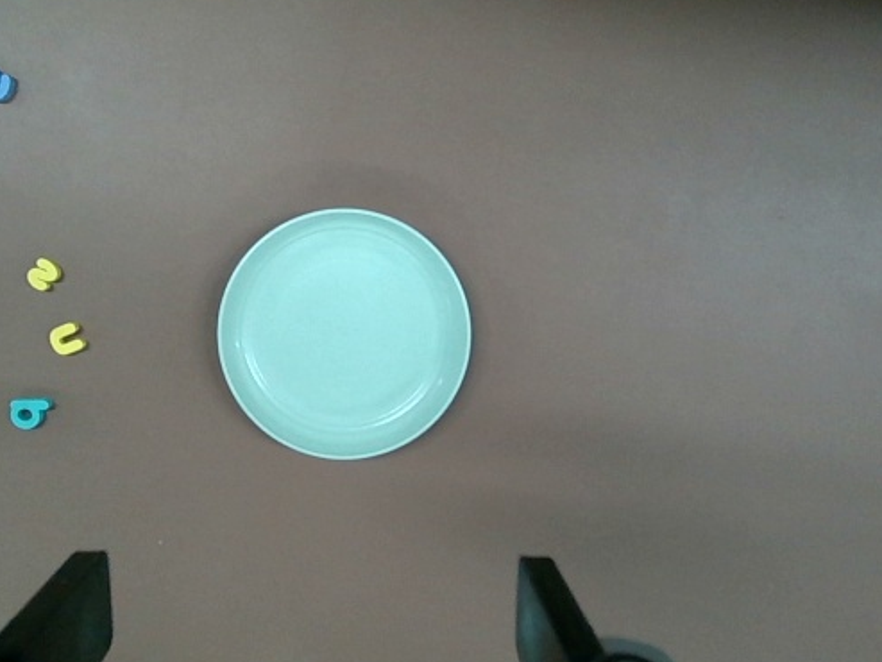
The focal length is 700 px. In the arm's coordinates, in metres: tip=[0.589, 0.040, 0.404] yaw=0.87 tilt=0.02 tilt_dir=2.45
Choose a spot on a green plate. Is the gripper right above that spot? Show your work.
Green plate: at (342, 337)
Spot straight below the gripper: (348, 346)
Error right in the picture ≈ -0.004 m
Error up in the picture ≈ 0.008 m
Picture right, in the arm's axes = (cos(yaw), sin(yaw)) = (cos(0.87), sin(0.87)) = (0.645, 0.764)
Picture up, in the arm's axes = (-sin(yaw), cos(yaw)) = (-0.764, 0.645)
Move = error right × picture right + error up × picture up = -0.004 × (0.645, 0.764) + 0.008 × (-0.764, 0.645) = (-0.009, 0.002) m
Goal = tip + move = (0.589, 0.040) + (-0.009, 0.002) = (0.580, 0.042) m
Length of the move = √((-0.009)² + 0.002²) = 0.009 m
Lined up (within 0.02 m)? 0.009 < 0.02, so yes
